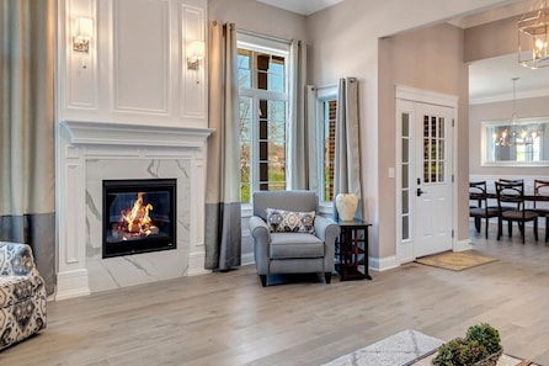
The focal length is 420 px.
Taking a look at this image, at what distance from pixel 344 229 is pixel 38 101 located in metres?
3.33

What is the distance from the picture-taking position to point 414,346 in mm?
2963

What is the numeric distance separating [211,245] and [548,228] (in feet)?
18.3

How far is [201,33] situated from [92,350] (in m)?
3.44

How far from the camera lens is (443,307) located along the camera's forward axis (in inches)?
149

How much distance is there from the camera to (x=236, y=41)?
524 cm

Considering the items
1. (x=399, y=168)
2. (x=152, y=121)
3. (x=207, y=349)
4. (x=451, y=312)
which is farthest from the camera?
(x=399, y=168)

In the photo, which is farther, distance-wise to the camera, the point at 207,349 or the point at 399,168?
the point at 399,168

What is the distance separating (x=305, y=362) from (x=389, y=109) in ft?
11.2

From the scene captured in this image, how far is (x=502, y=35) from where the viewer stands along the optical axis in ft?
18.7

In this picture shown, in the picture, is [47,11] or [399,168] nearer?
[47,11]

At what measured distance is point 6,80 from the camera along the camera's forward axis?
12.2ft

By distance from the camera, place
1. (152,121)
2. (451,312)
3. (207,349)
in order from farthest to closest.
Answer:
1. (152,121)
2. (451,312)
3. (207,349)

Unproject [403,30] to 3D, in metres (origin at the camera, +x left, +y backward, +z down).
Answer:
(-1.49, -4.71, -1.77)

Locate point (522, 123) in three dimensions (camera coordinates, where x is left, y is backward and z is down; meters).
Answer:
(-5.42, -8.97, -1.30)

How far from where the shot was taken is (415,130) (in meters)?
5.56

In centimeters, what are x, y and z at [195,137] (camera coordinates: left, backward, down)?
(91, -482, -53)

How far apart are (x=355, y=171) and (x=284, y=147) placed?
1.12 meters

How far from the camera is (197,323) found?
136 inches

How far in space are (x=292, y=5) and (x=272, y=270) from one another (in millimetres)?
3569

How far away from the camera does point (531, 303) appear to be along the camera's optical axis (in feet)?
12.7

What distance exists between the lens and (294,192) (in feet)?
17.0

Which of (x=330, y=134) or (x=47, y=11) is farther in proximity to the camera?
(x=330, y=134)
